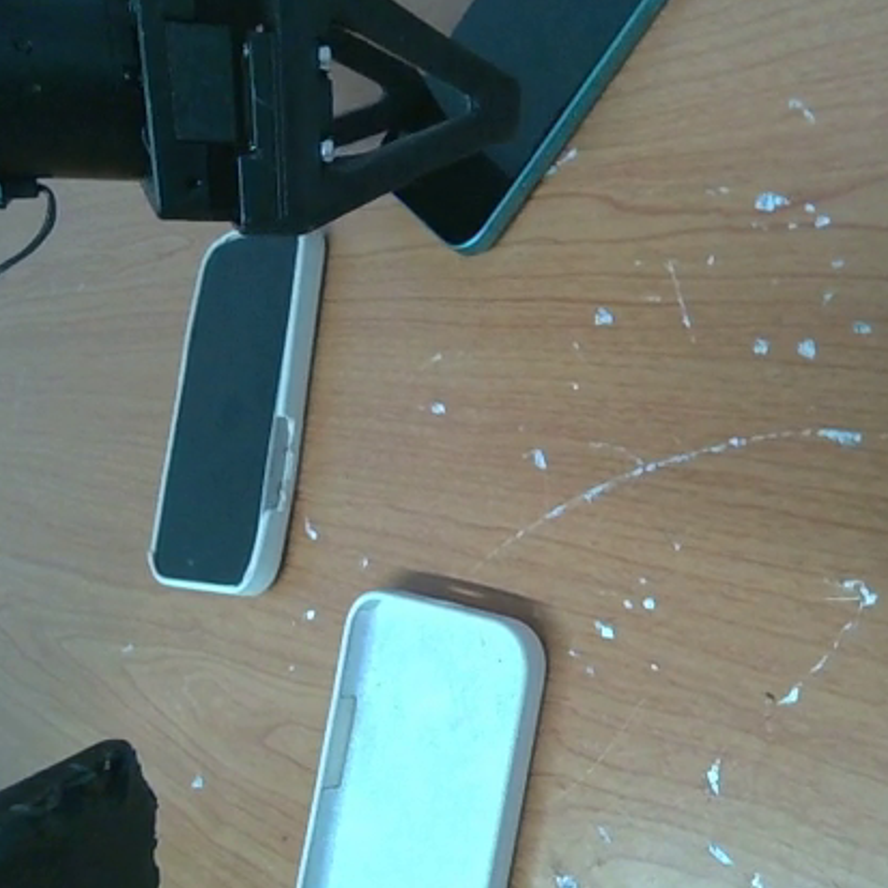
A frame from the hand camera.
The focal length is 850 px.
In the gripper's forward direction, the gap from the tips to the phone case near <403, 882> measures 10.3 centimeters.
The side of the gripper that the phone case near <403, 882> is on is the left.
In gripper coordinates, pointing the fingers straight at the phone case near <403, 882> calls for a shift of 4.7 centimeters to the left and 15.0 centimeters down.
